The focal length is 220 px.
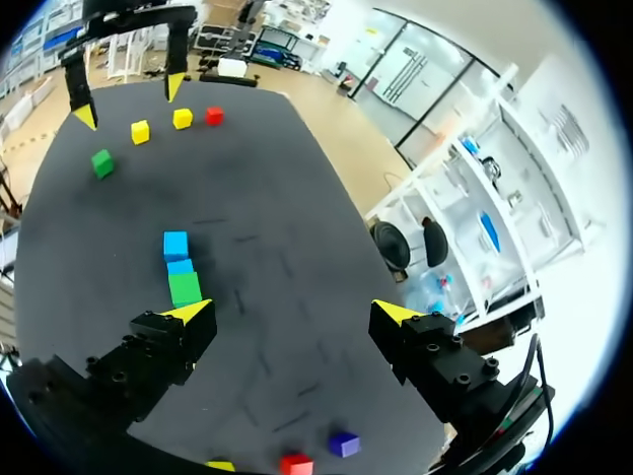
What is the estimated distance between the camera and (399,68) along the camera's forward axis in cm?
263.2

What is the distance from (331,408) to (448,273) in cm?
155.5

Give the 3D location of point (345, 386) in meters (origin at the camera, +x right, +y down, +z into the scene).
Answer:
(0.047, 0.220, 0.261)

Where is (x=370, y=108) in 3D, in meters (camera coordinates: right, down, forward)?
(1.047, -2.357, 3.345)

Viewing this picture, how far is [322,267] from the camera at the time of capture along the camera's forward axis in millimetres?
348

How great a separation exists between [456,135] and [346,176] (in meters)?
1.130

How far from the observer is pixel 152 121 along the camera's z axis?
0.992 ft

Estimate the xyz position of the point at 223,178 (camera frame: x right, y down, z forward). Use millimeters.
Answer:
(-158, -101, 333)

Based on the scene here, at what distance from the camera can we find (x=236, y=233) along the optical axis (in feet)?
0.980

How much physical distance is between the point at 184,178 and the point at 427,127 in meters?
3.443

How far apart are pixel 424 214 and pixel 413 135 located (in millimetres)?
2147

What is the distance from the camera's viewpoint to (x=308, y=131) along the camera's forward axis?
551 millimetres

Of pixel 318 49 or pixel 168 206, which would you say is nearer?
pixel 168 206

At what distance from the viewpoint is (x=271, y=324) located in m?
0.260

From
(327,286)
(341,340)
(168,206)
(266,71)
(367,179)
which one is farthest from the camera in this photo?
(266,71)

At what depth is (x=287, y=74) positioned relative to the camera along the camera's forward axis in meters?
2.819

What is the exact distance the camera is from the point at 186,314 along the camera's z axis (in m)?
0.078

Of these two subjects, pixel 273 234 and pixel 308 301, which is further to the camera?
pixel 273 234

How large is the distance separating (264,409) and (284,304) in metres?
0.150

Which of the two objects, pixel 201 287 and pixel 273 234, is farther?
pixel 273 234

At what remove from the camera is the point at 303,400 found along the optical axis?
0.224 metres

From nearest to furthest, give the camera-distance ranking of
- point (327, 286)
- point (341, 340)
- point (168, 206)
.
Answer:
1. point (168, 206)
2. point (341, 340)
3. point (327, 286)

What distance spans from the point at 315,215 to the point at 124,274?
0.331 meters
